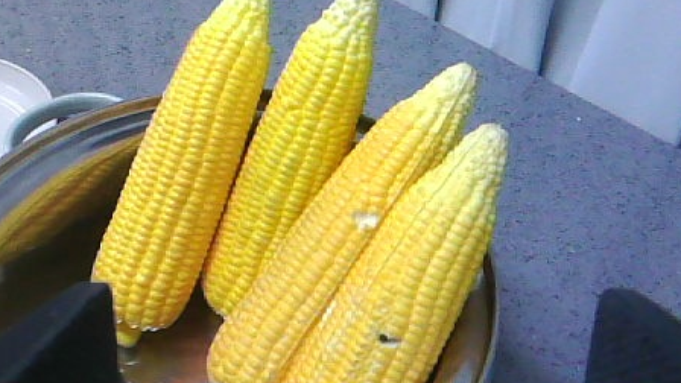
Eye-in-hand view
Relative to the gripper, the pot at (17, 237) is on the left.
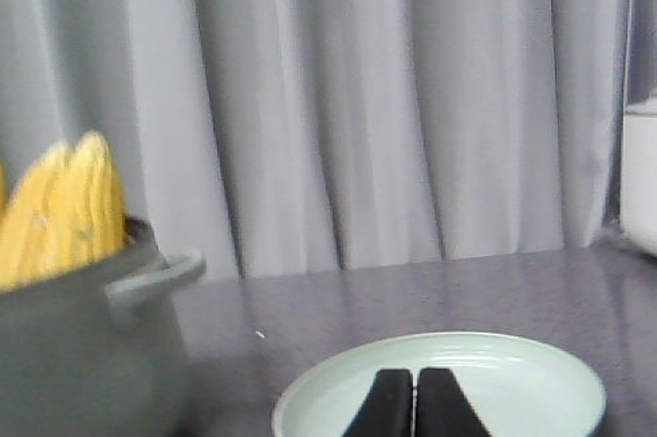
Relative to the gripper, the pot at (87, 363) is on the left.
